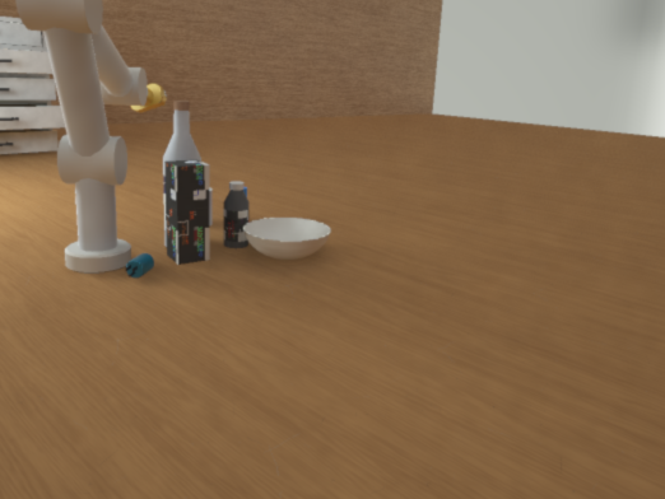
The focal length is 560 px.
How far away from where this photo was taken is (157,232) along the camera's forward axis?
1282mm

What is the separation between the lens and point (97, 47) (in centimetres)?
95.7

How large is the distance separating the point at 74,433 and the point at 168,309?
311 millimetres

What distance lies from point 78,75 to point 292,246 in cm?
47.2

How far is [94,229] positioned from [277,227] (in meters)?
0.381

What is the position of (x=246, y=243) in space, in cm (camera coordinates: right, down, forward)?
(-18.5, -1.5, 121.0)

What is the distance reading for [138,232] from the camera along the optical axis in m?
1.275

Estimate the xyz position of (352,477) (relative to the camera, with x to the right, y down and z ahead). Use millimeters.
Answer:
(18, 216, 552)

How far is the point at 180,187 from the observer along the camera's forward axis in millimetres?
1042

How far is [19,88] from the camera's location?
2.035 meters

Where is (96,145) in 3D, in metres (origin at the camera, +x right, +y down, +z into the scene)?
(-0.408, -0.180, 0.960)

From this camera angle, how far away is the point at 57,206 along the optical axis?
1.453 meters

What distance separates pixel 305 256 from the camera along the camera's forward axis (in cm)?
114.1

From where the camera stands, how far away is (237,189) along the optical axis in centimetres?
117.1

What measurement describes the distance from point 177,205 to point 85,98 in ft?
0.808

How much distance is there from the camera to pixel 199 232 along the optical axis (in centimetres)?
109.0

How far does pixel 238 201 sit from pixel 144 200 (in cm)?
51.5
